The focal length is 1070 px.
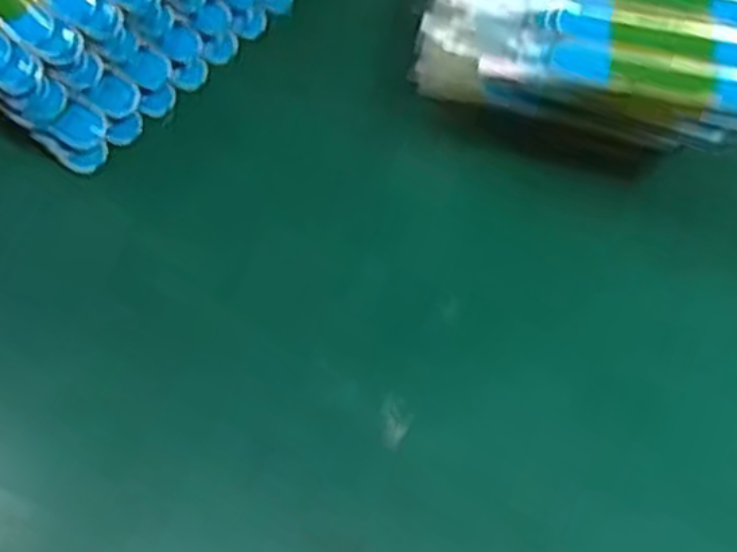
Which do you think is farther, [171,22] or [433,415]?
[171,22]

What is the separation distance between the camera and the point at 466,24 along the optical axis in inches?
12.42

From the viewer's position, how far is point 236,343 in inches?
12.42

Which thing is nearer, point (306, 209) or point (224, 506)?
point (224, 506)

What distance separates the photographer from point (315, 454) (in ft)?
0.970

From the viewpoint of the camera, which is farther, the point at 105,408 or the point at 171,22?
the point at 171,22

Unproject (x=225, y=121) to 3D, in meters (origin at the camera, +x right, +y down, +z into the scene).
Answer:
(-0.049, -0.052, 0.359)

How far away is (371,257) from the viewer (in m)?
0.337

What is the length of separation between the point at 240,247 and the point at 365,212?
0.042 metres

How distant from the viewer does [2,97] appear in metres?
0.323

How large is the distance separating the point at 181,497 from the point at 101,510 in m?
0.021

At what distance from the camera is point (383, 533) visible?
280 mm

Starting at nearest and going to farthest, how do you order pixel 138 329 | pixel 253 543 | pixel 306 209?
1. pixel 253 543
2. pixel 138 329
3. pixel 306 209

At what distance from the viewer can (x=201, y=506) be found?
0.283 m

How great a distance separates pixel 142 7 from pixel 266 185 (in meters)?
0.070

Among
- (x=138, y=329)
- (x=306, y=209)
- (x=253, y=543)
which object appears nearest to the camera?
(x=253, y=543)

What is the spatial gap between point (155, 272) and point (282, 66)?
0.092 meters

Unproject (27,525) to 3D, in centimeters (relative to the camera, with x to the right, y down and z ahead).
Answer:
(-8.8, 6.4, 27.3)

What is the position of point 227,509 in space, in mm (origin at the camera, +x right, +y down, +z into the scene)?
(-38, 62, 284)

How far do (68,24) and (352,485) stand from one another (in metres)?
0.166

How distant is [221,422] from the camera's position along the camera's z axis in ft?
0.986

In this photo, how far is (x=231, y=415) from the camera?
30.2cm

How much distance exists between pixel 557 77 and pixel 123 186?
0.140 meters
